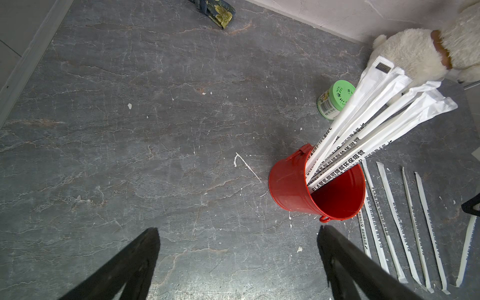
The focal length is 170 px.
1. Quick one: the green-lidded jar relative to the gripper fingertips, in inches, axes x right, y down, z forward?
(7.5, -5.2, 9.9)
